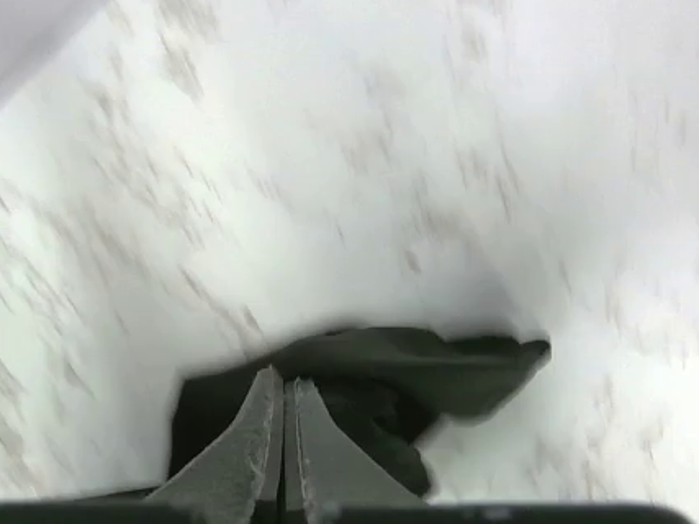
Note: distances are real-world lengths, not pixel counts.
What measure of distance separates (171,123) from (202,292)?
0.463ft

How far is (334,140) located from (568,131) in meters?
0.153

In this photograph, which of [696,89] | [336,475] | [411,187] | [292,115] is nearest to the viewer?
[336,475]

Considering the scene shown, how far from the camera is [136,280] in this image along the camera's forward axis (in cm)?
51.3

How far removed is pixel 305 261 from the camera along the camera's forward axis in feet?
1.498

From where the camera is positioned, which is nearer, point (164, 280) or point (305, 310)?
point (305, 310)

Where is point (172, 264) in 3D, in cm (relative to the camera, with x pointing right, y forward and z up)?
(-14.1, 50.1, -0.2)

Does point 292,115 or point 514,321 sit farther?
point 292,115

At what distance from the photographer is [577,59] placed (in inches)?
15.78

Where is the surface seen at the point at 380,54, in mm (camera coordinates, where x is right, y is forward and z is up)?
(20, 449, 141)

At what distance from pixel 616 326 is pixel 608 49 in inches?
6.38

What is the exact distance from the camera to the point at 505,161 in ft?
1.349

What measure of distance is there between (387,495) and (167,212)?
18.05 inches

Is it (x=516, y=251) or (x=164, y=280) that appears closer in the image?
(x=516, y=251)

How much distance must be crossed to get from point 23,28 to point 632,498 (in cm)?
58.4

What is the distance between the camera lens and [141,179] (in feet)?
1.705

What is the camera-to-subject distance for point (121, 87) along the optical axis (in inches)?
21.12

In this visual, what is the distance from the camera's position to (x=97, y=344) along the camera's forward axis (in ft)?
1.718

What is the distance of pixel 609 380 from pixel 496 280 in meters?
0.086

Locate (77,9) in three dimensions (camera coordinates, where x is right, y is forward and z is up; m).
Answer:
(-0.238, 0.551, 0.222)

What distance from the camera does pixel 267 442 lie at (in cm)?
9.8

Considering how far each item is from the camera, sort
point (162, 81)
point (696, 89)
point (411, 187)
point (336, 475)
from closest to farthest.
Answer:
1. point (336, 475)
2. point (696, 89)
3. point (411, 187)
4. point (162, 81)

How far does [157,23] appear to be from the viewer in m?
0.527
